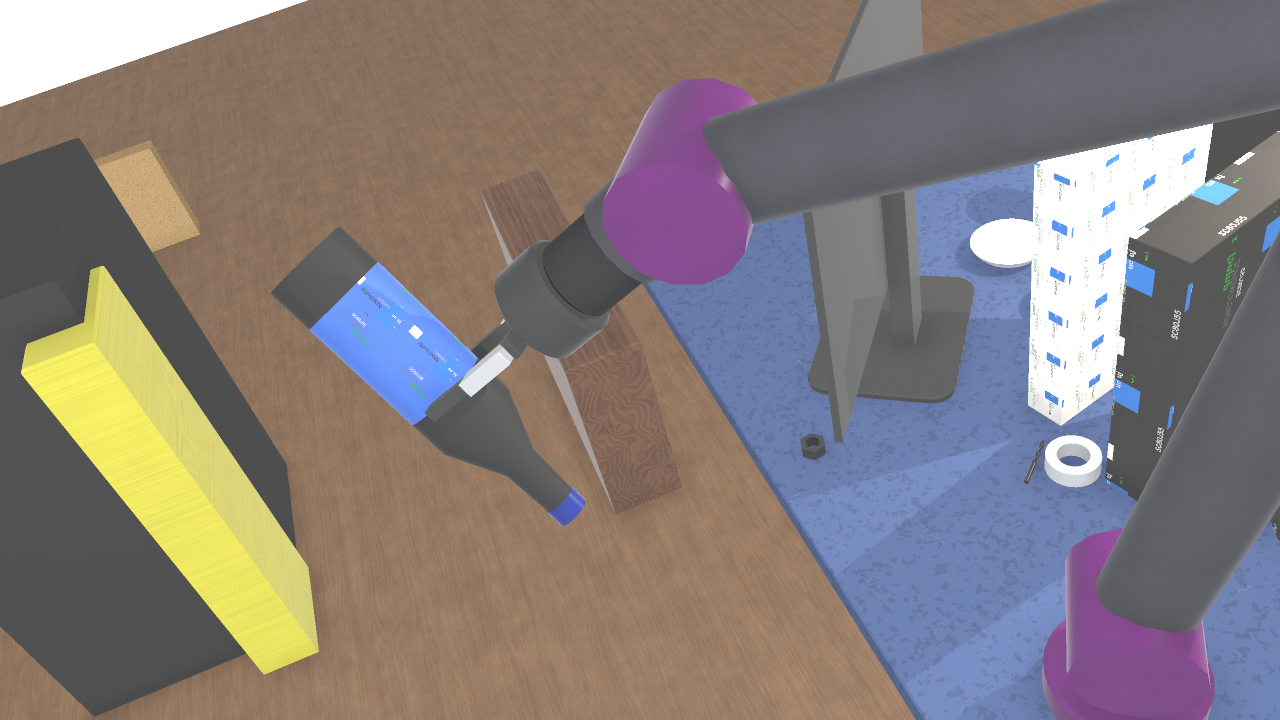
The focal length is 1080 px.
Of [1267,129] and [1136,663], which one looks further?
[1267,129]

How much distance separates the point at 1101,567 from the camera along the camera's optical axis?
2.799 feet

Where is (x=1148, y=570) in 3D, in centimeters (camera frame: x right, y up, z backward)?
(36.3, -15.0, -76.8)

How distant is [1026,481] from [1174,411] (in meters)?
0.180

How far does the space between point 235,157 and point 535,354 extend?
181.4 centimetres

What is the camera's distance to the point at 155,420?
1.691 metres

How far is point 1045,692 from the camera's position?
92.6 centimetres

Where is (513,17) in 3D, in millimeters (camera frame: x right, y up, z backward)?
(-494, 1338, -4207)

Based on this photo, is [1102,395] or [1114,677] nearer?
[1114,677]

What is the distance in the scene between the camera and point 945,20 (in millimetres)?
3432

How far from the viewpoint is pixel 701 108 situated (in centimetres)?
72.6

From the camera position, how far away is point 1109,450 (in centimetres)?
105.6

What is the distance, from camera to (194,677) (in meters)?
2.110

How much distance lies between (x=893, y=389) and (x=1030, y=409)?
0.488 ft

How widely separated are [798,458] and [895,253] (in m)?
0.251

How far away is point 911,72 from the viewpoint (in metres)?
0.619

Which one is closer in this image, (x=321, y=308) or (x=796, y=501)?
(x=321, y=308)
